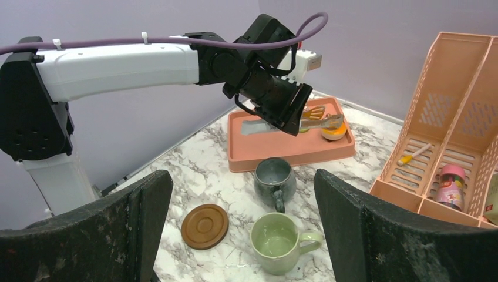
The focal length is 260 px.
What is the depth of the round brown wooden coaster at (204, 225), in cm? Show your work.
True span ≈ 10.7 cm
Edges: (187, 244), (222, 209)
Apparent span = √((222 − 187)² + (244 − 209)²) = 49 px
Depth = focal length × true span / apparent span = 260 × 10.7 / 49 = 56.8 cm
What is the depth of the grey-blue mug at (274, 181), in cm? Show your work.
True span ≈ 10.4 cm
Edges: (264, 202), (285, 160)
Apparent span = √((285 − 264)² + (202 − 160)²) = 47 px
Depth = focal length × true span / apparent span = 260 × 10.4 / 47 = 57.5 cm
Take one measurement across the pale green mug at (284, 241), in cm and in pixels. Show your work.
True span ≈ 9.7 cm
Edges: (263, 215), (298, 259)
Apparent span = √((298 − 263)² + (259 − 215)²) = 56 px
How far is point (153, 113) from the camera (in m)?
0.768
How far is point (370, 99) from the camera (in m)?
0.764
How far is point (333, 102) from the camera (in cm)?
79.1
